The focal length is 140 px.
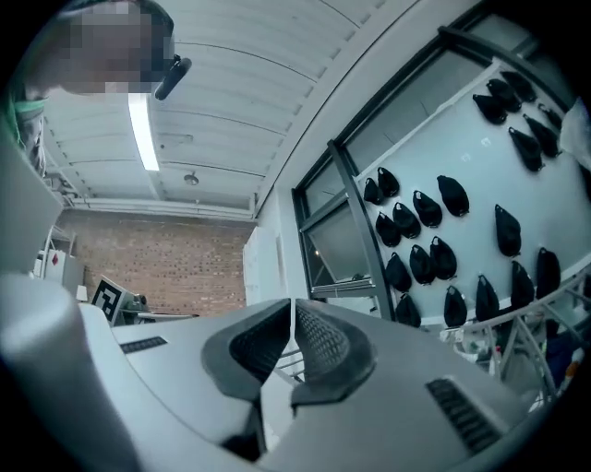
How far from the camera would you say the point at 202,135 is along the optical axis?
1325mm

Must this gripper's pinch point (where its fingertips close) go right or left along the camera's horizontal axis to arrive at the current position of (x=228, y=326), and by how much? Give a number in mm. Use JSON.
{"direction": "left", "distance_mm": 27}

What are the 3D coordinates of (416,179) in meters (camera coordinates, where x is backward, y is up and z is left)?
(-0.744, 0.357, -0.843)

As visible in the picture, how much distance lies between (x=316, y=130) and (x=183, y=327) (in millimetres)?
1682

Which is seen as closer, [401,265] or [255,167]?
[401,265]

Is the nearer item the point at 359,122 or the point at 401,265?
the point at 401,265

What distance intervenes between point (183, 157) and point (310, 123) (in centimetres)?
174.4

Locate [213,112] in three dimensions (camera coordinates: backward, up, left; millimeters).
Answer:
(-1122, 1291, 867)

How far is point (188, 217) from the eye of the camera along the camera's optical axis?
7.466 feet

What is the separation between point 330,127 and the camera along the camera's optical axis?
1.25 m

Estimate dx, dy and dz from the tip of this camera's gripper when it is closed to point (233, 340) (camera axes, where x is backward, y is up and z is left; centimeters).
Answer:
(5.4, 0.2, 2.1)

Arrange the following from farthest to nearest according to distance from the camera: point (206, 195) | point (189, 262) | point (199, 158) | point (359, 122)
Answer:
point (206, 195) > point (189, 262) > point (199, 158) > point (359, 122)

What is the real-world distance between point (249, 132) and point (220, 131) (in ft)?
1.19

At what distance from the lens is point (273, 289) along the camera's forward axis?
4.797ft

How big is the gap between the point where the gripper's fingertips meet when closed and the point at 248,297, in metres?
2.42

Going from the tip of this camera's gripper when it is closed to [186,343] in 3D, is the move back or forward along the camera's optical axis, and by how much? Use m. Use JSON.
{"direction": "back", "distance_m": 0.060}

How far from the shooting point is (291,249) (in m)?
1.73

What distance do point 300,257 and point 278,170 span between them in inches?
49.79

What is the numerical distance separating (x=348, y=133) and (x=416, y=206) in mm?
1081

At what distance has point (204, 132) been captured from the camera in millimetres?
1300

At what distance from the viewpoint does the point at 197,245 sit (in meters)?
2.19

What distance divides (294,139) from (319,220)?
1.02 metres

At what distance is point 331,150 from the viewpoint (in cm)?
136.1

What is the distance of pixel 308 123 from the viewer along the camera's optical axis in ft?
4.17

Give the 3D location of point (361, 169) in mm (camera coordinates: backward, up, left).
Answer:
(-1258, 625, -687)

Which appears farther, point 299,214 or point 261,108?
point 299,214

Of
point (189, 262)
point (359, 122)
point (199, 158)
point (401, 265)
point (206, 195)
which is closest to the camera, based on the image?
point (401, 265)
